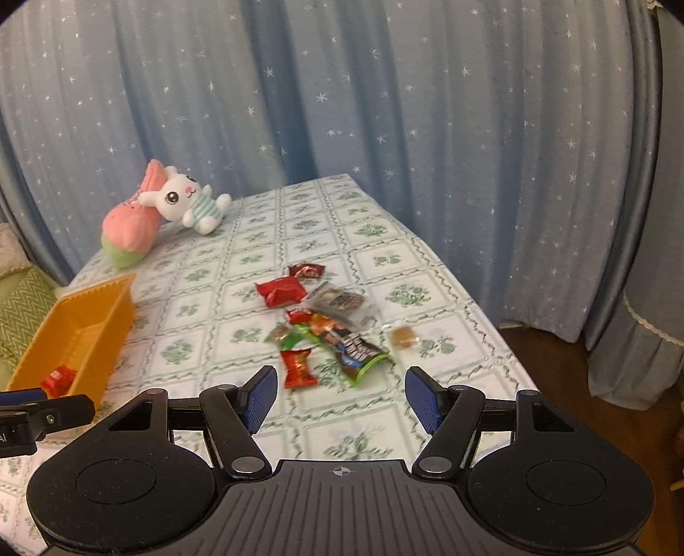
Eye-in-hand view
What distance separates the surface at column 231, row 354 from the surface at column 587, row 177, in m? 1.083 meters
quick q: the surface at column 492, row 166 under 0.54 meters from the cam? no
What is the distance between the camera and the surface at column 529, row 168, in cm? 81.9 centimeters
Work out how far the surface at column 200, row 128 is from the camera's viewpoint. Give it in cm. 77.0 centimeters
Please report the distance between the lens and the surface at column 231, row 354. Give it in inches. 13.9 inches
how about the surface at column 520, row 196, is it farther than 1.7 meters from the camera no
